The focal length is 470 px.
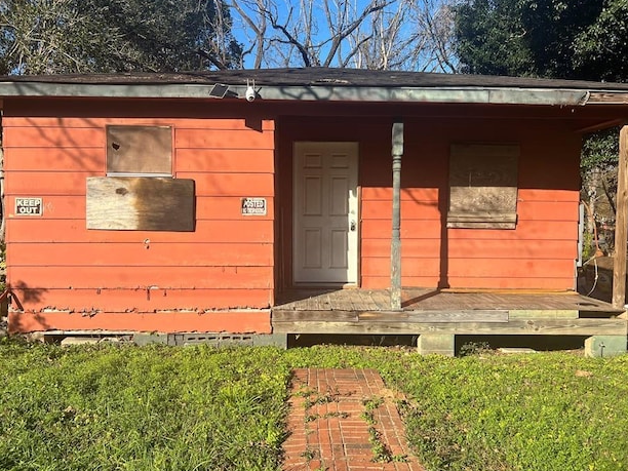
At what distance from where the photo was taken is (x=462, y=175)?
6665 mm

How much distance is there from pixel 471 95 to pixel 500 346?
3198 millimetres

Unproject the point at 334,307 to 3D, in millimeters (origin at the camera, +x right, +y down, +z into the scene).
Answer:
(239, 856, 5567)

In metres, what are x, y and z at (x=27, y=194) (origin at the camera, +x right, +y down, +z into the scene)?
(-3.29, -0.47, 5.40)

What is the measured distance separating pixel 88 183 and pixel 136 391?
266cm

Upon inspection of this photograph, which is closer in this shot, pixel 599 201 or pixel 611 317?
pixel 611 317

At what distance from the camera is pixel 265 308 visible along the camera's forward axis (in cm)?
556

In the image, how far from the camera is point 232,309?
18.3 feet

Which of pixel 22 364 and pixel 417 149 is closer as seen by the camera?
pixel 22 364

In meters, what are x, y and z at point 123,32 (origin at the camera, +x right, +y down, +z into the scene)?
(-5.13, -5.48, 12.71)

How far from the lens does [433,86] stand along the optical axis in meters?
5.15

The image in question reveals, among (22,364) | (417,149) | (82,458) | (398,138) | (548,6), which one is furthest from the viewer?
(548,6)

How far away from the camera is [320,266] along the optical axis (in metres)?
6.99

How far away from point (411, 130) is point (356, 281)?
7.63 feet

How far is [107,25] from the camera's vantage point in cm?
1190

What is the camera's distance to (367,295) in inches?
250

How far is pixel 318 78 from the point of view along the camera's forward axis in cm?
566

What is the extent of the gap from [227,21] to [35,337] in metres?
19.7

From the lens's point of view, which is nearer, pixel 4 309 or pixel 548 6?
pixel 4 309

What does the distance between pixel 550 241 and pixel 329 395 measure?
4386 mm

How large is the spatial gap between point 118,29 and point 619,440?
13305 mm

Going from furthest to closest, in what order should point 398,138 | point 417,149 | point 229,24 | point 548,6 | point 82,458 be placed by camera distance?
point 229,24 > point 548,6 > point 417,149 > point 398,138 > point 82,458

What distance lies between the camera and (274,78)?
5.69m
